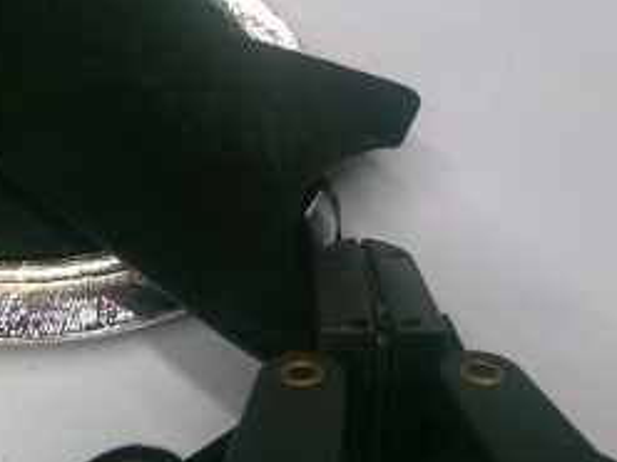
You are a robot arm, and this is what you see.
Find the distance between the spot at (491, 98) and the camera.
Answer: 15.2 cm
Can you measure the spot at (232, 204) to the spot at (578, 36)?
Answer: 13.4 cm
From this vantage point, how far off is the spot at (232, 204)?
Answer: 9.7 cm
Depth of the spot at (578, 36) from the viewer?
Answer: 17.0 cm
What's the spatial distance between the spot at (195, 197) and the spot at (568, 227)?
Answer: 9.3 cm
